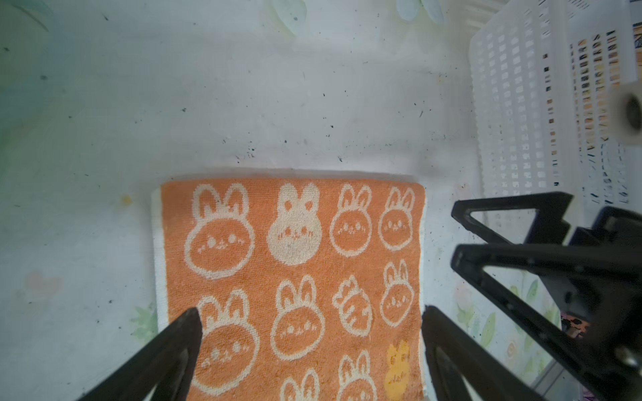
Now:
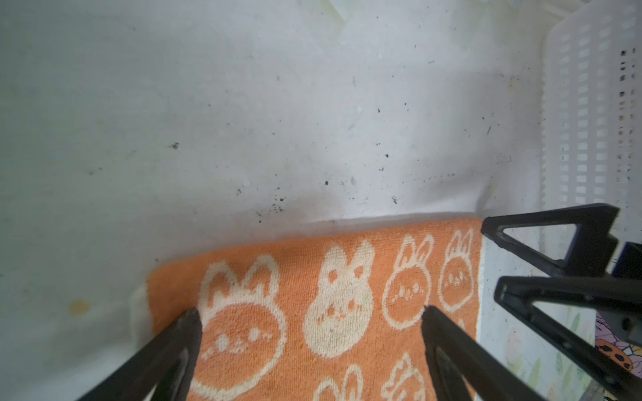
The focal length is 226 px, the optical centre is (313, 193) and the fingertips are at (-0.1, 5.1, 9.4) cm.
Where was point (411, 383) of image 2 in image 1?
[358, 299]
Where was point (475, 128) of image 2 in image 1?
[408, 111]
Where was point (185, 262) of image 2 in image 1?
[183, 181]
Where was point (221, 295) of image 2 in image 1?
[210, 209]
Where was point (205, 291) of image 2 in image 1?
[199, 202]
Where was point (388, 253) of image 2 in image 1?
[330, 193]
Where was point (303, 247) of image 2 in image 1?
[263, 180]
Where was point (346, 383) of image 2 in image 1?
[302, 287]
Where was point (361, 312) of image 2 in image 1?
[313, 237]
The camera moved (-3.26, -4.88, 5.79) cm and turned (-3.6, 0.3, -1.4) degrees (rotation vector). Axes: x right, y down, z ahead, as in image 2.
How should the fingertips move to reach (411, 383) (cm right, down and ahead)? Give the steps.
Same point in image 1: (358, 299)
Lens distortion: small
Without the rotation = (358, 299) rotated by (3.6, -0.3, 1.4) degrees = (353, 283)
Parallax in y = 283 − 383 = -100 px
Pixels from centre = 283 − 193 = 90 px
Depth = (focal length × move down − pixels from centre × move ahead) / parallax = (226 × (-4.88) − 90 × 5.79) / (-100) = (-1102.88 − 521.1) / (-100) = -1623.98 / (-100) = 16.2 cm
Right of the camera ≈ 7.1 cm
Down from the camera ≈ 12.8 cm
From the fingertips = (right, down, depth) − fingertips = (7.1, 12.8, 16.2) − (-0.1, 5.1, 9.4) = (7.2, 7.7, 6.8) cm
Between the fingers? no
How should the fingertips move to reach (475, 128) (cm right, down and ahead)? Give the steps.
Same point in image 1: (408, 111)
Lens distortion: small
Without the rotation = (408, 111) rotated by (3.6, -0.3, 1.4) degrees = (411, 97)
Parallax in x = 411 − 475 = -64 px
Pixels from centre = 411 − 313 = 98 px
Depth = (focal length × move right − pixels from centre × move ahead) / parallax = (226 × (-3.26) − 98 × 5.79) / (-64) = (-736.76 − 567.42) / (-64) = -1304.18 / (-64) = 20.4 cm
Right of the camera ≈ 14.8 cm
Down from the camera ≈ -5.5 cm
From the fingertips = (right, down, depth) − fingertips = (14.8, -5.5, 20.4) − (-0.1, 5.1, 9.4) = (14.9, -10.6, 11.0) cm
Between the fingers? no
